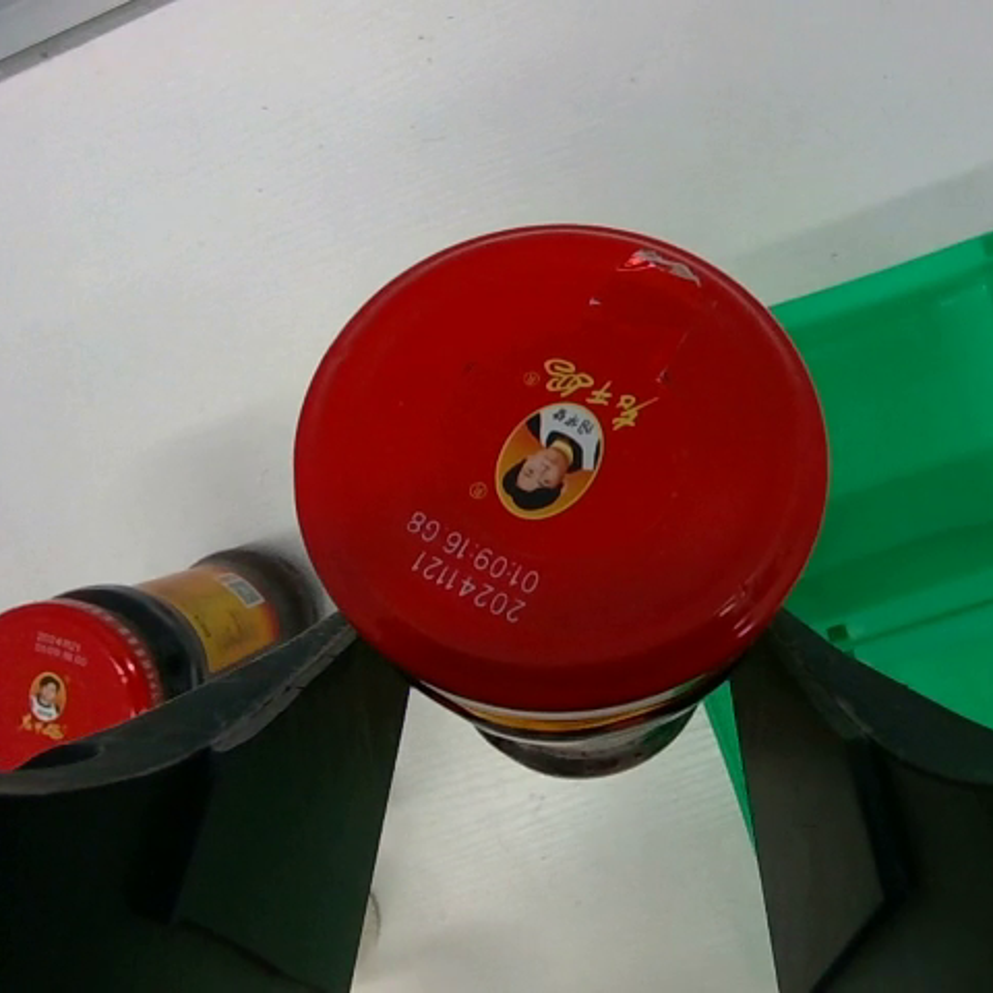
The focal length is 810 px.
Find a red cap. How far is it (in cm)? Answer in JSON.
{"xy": [561, 435], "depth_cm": 9.6}
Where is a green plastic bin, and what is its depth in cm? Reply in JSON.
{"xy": [985, 569], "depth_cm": 27.7}
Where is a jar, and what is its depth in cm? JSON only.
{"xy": [65, 667], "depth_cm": 24.6}
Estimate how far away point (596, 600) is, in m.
0.090
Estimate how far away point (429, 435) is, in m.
0.097
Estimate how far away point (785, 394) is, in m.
0.099
